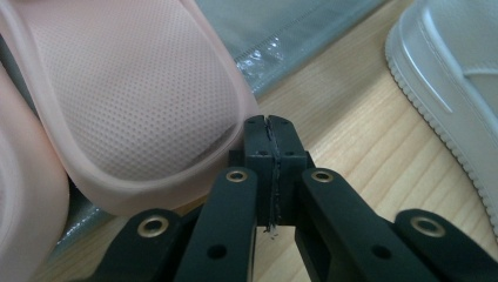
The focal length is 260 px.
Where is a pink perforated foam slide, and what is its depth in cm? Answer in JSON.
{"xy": [143, 100], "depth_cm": 9.5}
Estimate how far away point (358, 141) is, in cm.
15.0
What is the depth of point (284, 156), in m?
0.08
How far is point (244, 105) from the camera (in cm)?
10.9
